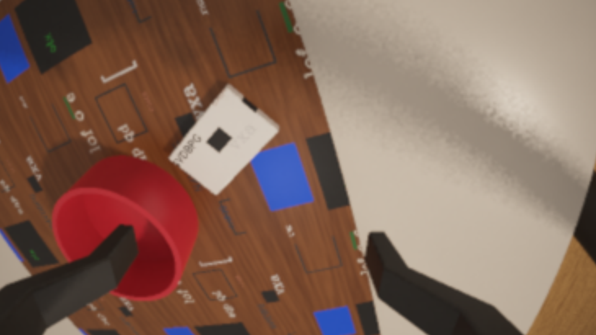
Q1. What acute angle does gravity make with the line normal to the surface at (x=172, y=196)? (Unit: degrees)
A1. 90

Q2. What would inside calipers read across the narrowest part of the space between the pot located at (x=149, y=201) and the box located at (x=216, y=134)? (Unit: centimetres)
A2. 1.7

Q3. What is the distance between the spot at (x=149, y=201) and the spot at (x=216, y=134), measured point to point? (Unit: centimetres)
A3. 6.3

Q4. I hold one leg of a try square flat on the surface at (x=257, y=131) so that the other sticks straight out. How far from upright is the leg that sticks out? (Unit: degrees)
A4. 0

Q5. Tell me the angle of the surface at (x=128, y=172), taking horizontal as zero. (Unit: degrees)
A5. 90

